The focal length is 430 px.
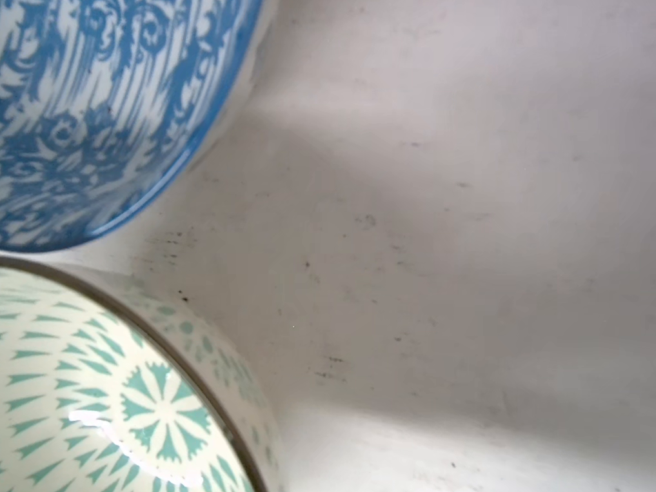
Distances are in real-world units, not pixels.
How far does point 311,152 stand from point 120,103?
55mm

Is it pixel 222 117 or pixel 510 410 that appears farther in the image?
pixel 510 410

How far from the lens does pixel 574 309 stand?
4.63 inches

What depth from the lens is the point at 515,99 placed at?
0.113 m

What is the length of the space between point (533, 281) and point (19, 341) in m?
0.141

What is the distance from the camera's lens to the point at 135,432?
5.30 inches

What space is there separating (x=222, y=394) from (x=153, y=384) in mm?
74

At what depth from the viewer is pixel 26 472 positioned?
11.8 cm

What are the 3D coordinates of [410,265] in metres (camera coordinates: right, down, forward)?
(0.022, 0.006, 0.123)

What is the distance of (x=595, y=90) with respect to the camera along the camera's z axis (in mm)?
110

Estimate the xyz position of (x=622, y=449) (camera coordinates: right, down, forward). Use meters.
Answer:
(0.075, 0.050, 0.120)

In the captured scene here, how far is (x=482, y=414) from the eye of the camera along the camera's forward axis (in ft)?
0.412

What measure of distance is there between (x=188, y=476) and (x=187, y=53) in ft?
0.393

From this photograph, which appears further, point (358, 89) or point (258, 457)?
point (358, 89)

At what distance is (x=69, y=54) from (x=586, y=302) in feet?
0.501

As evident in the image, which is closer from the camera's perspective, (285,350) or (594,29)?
(594,29)

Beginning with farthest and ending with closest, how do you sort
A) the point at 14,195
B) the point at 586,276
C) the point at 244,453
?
1. the point at 586,276
2. the point at 14,195
3. the point at 244,453

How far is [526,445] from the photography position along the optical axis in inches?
4.90

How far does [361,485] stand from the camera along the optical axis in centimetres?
13.6

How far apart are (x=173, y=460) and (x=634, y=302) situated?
0.137 m

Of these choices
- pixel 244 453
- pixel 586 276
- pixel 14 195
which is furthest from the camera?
pixel 586 276

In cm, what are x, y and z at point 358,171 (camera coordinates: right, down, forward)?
(0.7, -1.8, 12.2)

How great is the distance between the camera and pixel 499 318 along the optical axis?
0.397 feet
